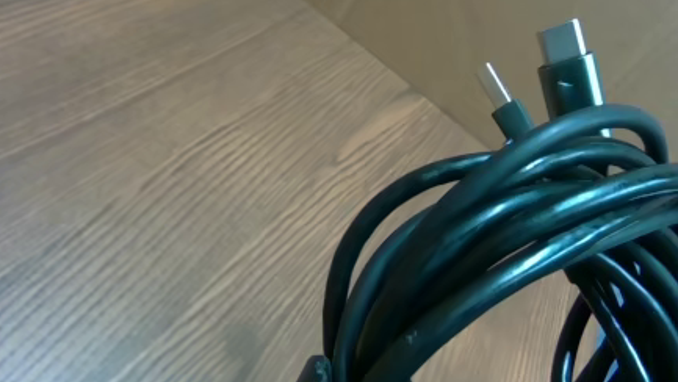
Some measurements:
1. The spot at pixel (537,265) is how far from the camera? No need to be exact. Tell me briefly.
The depth is 86mm.
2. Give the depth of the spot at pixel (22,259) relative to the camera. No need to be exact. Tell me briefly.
424mm.
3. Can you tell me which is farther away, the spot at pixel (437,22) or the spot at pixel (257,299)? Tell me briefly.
It's the spot at pixel (437,22).
